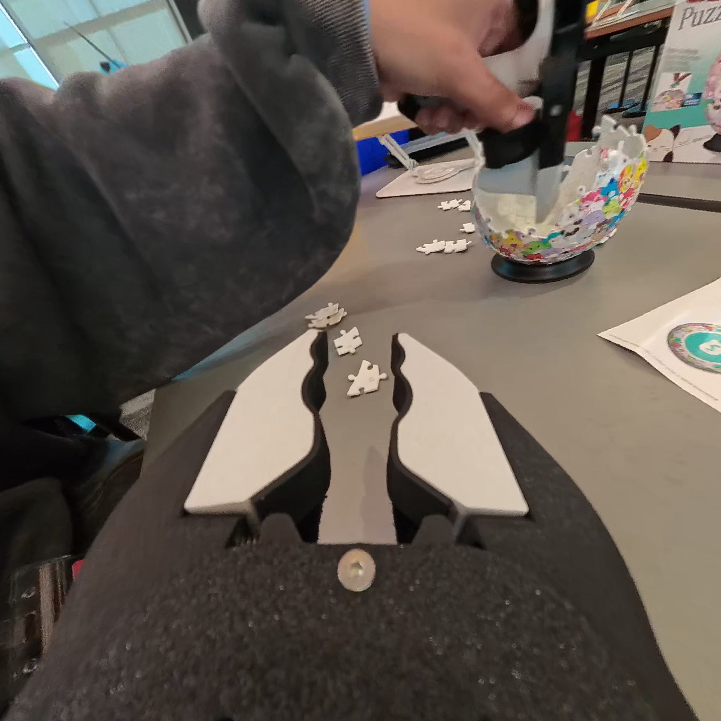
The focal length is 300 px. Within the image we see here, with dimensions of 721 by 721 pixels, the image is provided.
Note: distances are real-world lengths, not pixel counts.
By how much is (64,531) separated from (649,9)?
9.662 feet

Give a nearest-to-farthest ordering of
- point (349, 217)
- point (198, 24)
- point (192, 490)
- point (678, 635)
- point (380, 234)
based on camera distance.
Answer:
1. point (192, 490)
2. point (678, 635)
3. point (349, 217)
4. point (380, 234)
5. point (198, 24)

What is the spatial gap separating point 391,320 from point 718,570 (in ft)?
0.840

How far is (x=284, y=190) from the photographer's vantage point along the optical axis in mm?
235

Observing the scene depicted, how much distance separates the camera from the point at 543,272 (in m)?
0.286

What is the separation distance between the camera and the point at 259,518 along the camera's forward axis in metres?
0.062

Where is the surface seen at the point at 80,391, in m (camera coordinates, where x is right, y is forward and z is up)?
(-0.248, 0.268, -0.027)

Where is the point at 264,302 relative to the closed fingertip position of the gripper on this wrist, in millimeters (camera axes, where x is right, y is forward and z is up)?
(-90, 144, 45)

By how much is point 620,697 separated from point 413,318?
283mm

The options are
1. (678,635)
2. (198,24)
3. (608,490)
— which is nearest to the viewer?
(678,635)

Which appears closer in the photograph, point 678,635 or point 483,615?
point 483,615

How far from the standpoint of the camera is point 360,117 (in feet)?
0.719

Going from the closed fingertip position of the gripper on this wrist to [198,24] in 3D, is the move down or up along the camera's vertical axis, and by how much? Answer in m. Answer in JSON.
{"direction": "up", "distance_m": 2.814}

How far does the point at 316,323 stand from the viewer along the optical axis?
347 millimetres

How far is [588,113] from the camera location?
2.238 meters

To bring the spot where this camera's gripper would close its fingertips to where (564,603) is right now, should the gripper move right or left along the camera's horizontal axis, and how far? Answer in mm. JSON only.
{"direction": "right", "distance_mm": 32}

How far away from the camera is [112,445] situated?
1.023 feet

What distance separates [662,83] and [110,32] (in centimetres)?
538.8

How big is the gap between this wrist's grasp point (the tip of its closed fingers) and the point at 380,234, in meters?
0.395

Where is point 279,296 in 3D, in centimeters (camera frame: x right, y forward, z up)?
(-7.7, 29.0, 6.1)

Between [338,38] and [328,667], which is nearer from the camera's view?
[328,667]

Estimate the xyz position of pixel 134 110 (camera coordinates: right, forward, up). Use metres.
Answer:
(-0.148, 0.198, 0.164)

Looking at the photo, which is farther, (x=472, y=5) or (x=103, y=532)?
(x=472, y=5)

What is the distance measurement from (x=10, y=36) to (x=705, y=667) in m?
5.930

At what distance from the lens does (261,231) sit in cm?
24.7

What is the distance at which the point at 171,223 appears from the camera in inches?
8.90

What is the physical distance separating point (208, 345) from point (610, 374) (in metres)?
0.334
